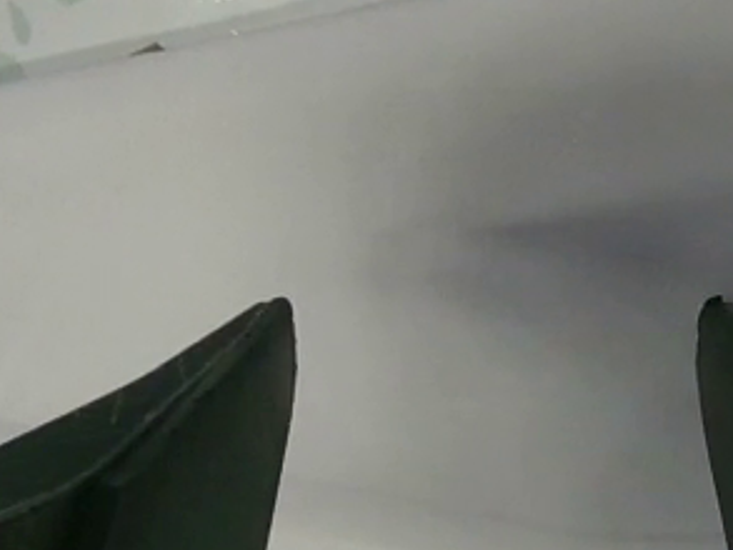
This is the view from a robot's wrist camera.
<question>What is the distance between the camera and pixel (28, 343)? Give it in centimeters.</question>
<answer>23.9 cm</answer>
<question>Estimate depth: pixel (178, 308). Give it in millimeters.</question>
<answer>209 mm</answer>
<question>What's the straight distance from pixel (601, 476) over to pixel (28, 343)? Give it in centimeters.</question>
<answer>13.7 cm</answer>
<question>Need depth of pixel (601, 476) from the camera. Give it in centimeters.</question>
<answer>17.1 cm</answer>
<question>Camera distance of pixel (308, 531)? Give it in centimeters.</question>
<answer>21.4 cm</answer>
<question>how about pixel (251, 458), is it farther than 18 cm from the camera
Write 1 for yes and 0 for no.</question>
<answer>0</answer>
